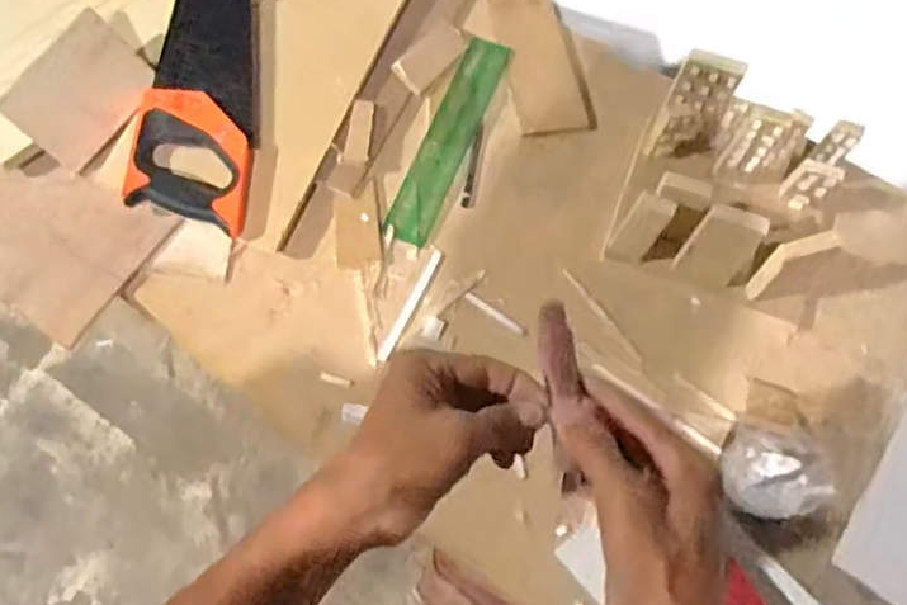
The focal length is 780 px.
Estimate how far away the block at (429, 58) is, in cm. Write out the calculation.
Endpoints: (403, 85), (459, 29)
Real size ≈ 8.4 cm
Size in the image = √((459 - 403)² + (85 - 29)²) = 79 px
Depth = focal length × real size / size in the image = 780 × 8.4 / 79 = 82.9 cm
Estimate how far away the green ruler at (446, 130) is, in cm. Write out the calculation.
Endpoints: (494, 42), (401, 241)
Real size ≈ 22.4 cm
Size in the image = √((494 - 401)² + (241 - 42)²) = 220 px
Depth = focal length × real size / size in the image = 780 × 22.4 / 220 = 79.4 cm
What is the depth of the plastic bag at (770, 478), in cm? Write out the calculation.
Endpoints: (720, 472), (833, 472)
Real size ≈ 9.2 cm
Size in the image = 833 - 720 = 113 px
Depth = focal length × real size / size in the image = 780 × 9.2 / 113 = 63.5 cm
